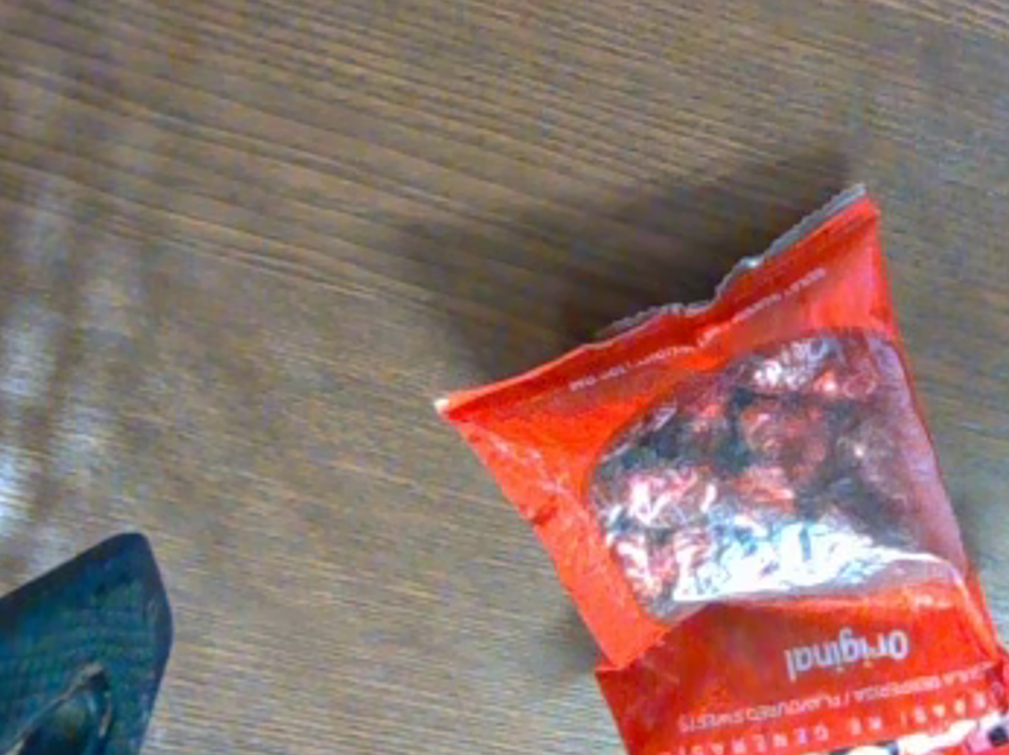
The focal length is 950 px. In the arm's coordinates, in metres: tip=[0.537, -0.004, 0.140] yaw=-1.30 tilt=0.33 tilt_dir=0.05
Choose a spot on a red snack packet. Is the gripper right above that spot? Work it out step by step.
Red snack packet: at (710, 450)
Going straight down, the gripper lands at: (592, 302)
Error right in the image ≈ 0.025 m
Error up in the image ≈ -0.028 m
Image right, in the arm's axes = (cos(yaw), sin(yaw)) = (cos(-1.30), sin(-1.30)) = (0.267, -0.964)
Image up, in the arm's axes = (-sin(yaw), cos(yaw)) = (0.964, 0.267)
Move = error right × image right + error up × image up = 0.025 × (0.267, -0.964) + (-0.028) × (0.964, 0.267) = (-0.020, -0.032) m
Goal = tip + move = (0.537, -0.004) + (-0.020, -0.032) = (0.517, -0.036) m
Length of the move = √((-0.020)² + (-0.032)²) = 0.038 m
Lined up (within 0.02 m)? 0.038 ≥ 0.02, so no
